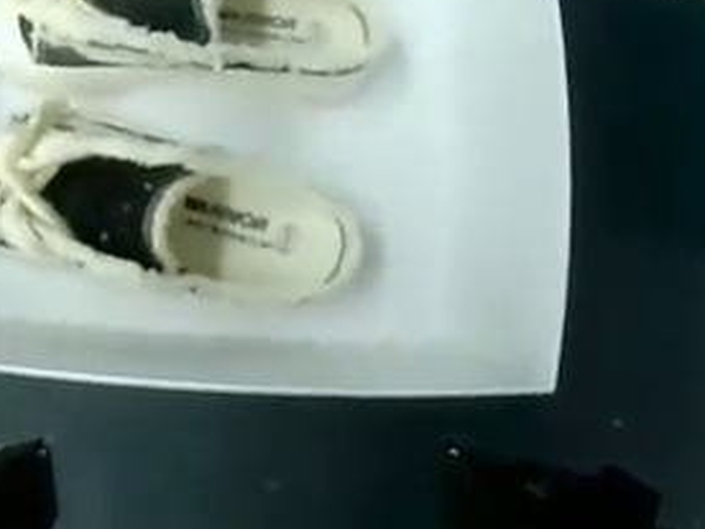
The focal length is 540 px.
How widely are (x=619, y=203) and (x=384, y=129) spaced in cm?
20.5

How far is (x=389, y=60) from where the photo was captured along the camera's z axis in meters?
0.35

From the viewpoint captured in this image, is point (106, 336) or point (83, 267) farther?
point (106, 336)

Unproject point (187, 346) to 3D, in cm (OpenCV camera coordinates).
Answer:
(-9.0, 4.6, 28.8)

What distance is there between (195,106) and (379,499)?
29.7cm

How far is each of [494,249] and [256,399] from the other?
176mm

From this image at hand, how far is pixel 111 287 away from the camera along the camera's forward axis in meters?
0.32

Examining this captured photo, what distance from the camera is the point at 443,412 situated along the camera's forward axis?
368 mm

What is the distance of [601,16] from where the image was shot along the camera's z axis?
398 millimetres

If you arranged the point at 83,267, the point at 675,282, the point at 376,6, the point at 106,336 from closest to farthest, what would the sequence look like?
the point at 83,267 → the point at 106,336 → the point at 376,6 → the point at 675,282

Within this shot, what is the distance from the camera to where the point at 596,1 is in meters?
0.40

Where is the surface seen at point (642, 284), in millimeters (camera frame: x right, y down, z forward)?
(243, 16, 404)

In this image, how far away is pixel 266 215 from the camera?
0.31 metres

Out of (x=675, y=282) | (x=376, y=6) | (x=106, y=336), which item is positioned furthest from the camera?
(x=675, y=282)

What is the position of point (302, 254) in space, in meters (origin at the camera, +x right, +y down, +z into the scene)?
(-0.029, -0.006, 0.316)

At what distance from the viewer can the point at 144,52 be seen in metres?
0.26

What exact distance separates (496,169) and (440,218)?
72 millimetres

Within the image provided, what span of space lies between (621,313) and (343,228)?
247mm

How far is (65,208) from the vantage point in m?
0.25

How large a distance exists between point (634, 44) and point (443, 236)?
264mm

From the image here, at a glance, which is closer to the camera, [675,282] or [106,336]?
[106,336]

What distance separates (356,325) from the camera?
35.2cm

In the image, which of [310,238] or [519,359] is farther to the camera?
[310,238]
